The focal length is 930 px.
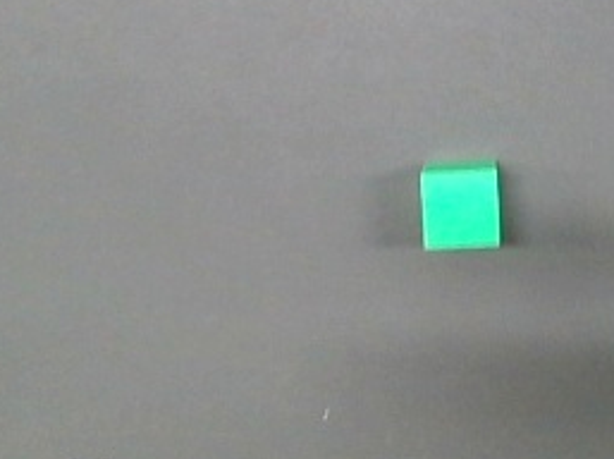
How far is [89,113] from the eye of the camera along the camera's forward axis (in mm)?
467

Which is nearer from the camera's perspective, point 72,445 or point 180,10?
point 180,10

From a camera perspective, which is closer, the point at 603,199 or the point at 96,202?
the point at 603,199

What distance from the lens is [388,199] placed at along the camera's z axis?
45.1 centimetres

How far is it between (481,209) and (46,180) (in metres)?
0.215

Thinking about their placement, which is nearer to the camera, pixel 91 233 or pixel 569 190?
pixel 569 190

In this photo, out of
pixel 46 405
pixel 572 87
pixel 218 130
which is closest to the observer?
pixel 572 87

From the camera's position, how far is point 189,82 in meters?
0.455

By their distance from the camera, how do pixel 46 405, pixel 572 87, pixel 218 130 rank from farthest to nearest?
pixel 46 405, pixel 218 130, pixel 572 87

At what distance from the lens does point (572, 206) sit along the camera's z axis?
0.436 meters

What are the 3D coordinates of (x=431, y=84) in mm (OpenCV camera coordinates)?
(59, -69, 435)

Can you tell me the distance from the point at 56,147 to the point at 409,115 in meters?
0.174

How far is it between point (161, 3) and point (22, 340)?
0.186 meters

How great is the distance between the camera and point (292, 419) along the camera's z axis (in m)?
0.485

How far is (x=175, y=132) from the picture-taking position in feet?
1.514

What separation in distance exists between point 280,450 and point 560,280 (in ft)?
0.550

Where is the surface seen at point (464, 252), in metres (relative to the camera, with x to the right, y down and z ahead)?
(0.078, 0.011, 0.451)

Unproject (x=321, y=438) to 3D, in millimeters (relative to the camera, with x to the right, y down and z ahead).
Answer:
(9, 106, 485)

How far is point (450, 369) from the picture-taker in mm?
465

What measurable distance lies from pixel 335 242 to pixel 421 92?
85 millimetres

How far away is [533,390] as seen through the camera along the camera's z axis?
46.0 centimetres

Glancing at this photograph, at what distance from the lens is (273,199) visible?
461 millimetres

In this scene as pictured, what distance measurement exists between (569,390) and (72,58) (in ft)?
0.961
